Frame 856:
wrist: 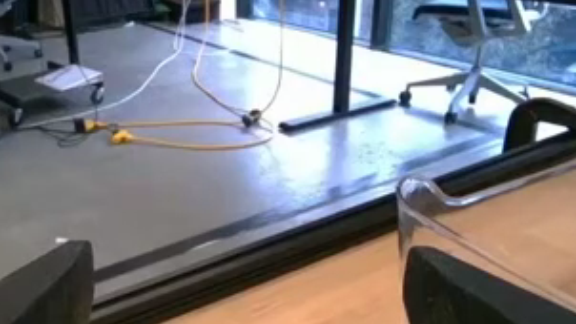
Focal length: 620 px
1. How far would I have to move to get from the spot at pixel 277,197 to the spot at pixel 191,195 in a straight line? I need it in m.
0.34 m
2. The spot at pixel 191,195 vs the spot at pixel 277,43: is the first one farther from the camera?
no
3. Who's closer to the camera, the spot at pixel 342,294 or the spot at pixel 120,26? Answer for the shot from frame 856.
the spot at pixel 342,294
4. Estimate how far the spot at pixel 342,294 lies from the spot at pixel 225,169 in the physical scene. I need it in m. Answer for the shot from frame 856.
2.28 m
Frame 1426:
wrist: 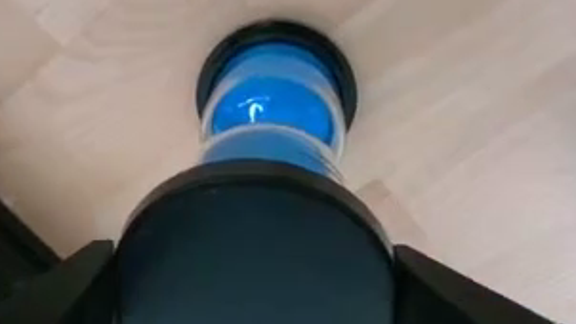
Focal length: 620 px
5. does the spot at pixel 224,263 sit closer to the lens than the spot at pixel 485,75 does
yes
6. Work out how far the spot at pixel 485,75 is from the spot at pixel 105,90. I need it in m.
0.11 m
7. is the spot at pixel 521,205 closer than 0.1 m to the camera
no
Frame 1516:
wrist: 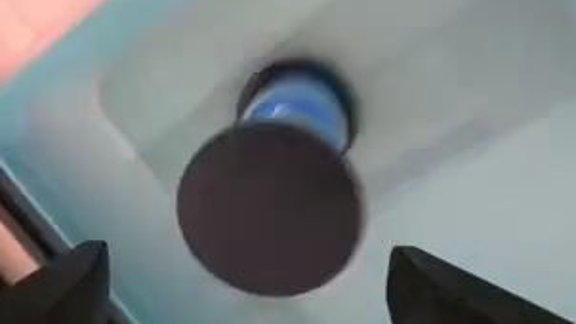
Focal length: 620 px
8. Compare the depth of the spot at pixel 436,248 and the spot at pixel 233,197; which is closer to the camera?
the spot at pixel 233,197
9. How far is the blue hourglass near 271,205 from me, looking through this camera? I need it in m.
0.15 m
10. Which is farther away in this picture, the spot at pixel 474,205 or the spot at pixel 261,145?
the spot at pixel 474,205
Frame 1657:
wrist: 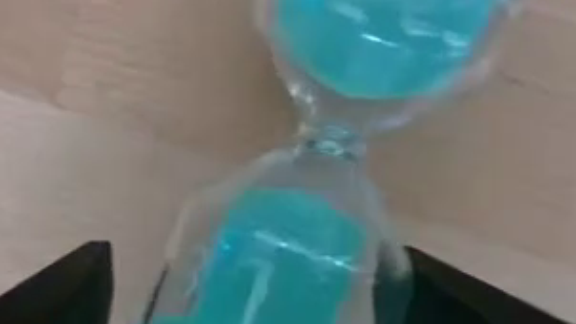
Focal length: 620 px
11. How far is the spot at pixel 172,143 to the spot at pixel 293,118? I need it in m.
0.02 m
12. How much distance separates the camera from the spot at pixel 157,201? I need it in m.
0.12 m
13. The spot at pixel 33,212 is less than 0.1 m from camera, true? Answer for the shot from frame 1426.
no
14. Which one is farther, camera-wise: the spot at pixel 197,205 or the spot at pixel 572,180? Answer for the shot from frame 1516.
the spot at pixel 572,180
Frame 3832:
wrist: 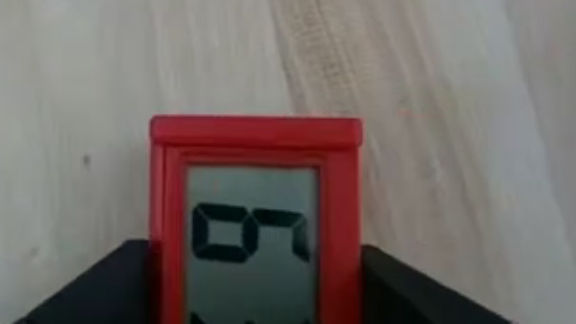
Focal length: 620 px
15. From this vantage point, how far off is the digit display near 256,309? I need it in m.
0.10 m
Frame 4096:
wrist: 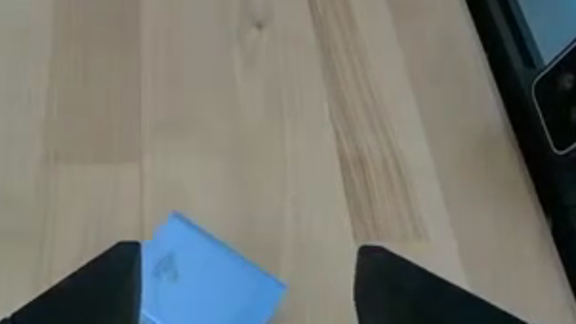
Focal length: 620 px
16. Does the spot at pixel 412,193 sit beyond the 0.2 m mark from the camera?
yes
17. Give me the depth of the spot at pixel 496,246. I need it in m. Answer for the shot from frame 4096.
0.30 m
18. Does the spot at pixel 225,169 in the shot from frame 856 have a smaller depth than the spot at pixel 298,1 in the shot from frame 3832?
no
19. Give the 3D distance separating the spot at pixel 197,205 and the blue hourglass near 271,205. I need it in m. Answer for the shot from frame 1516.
0.02 m
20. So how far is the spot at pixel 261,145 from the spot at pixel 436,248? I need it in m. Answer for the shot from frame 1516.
0.14 m
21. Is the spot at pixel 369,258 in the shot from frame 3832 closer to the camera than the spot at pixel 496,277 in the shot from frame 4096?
yes
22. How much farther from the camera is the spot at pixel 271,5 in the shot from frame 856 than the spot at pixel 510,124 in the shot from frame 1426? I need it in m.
4.82 m
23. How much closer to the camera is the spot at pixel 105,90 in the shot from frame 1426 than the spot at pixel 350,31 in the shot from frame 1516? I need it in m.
0.05 m
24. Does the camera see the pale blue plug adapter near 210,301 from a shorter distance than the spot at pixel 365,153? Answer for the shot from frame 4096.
yes
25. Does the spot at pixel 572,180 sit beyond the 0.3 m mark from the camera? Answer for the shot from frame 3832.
no
